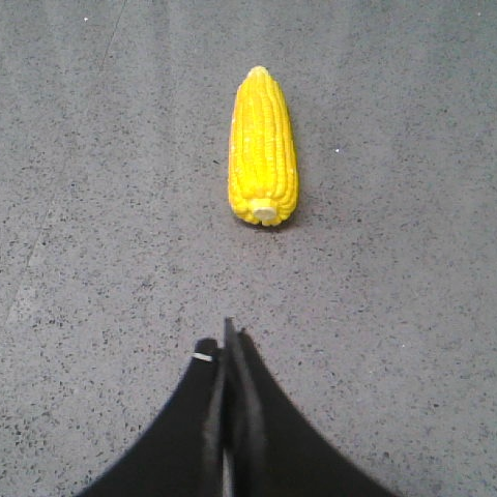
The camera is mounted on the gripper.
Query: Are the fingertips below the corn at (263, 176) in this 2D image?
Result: Yep.
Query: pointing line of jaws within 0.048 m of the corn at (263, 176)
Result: Yep.
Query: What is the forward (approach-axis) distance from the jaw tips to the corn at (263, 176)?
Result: The corn at (263, 176): 25.1 cm.
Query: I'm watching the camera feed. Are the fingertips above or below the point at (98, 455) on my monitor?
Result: The fingertips appear above the point at (98, 455) in the image.
